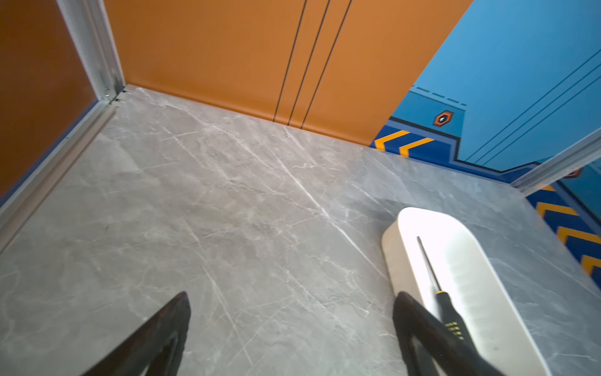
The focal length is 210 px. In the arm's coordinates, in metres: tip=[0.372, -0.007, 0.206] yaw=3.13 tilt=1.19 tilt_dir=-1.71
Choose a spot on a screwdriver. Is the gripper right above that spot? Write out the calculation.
Screwdriver: pixel (454, 323)
Spot straight below the gripper: (239, 349)
Gap right in the image ≈ 0.310 m
Gap up in the image ≈ 0.033 m
Image right, in the arm's axes = (cos(yaw), sin(yaw)) = (cos(3.13), sin(3.13)) = (-1.000, 0.012)
Image up, in the arm's axes = (-sin(yaw), cos(yaw)) = (-0.012, -1.000)
Move = gap right × image right + gap up × image up = 0.310 × (-1.000, 0.012) + 0.033 × (-0.012, -1.000) = (-0.310, -0.029) m
Target = tip + move = (0.372, -0.007) + (-0.310, -0.029) = (0.062, -0.036) m
Length of the move = √((-0.310)² + (-0.029)²) = 0.311 m
Lined up (within 0.02 m)? 0.311 ≥ 0.02, so no
